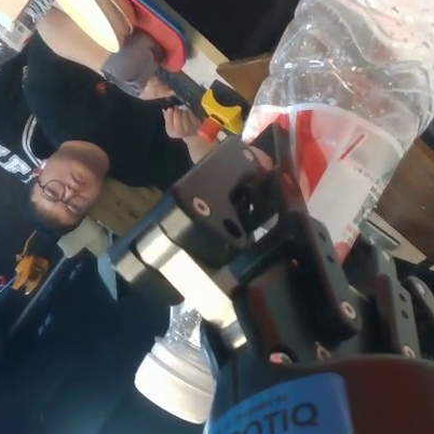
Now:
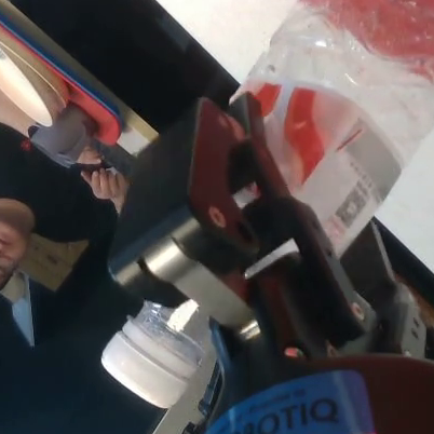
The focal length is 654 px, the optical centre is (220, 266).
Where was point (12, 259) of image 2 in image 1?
[87, 199]
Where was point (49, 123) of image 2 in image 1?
[116, 49]
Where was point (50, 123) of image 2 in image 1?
[117, 48]
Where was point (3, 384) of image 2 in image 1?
[88, 335]
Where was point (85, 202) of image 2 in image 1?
[160, 145]
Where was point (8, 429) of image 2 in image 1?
[91, 376]
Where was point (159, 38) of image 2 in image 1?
out of view
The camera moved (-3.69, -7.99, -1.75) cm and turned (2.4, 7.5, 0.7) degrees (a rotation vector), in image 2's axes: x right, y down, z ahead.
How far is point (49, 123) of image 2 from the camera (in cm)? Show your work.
In image 1: (116, 49)
Lens distortion: small
Without the rotation = (116, 49) rotated by (-2.4, -7.5, -0.7) degrees = (25, 75)
Shift in y = 75 - 123 = -48 px
Pixels from centre = 75 - 266 = -191 px
Depth = (focal length · move down - pixels from centre · move ahead) / shift = (654 · (-7.99) - (-191) · (-1.75)) / (-48) = (-5225.46 - 334.25) / (-48) = -5559.71 / (-48) = 115.8 cm
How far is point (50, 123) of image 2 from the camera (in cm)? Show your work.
In image 1: (117, 48)
Lens distortion: small
Without the rotation = (117, 48) rotated by (-2.4, -7.5, -0.7) degrees = (26, 74)
Shift in y = 74 - 123 = -49 px
Pixels from centre = 74 - 266 = -192 px
Depth = (focal length · move down - pixels from centre · move ahead) / shift = (654 · (-7.99) - (-192) · (-1.75)) / (-49) = (-5225.46 - 336) / (-49) = -5561.46 / (-49) = 113.5 cm
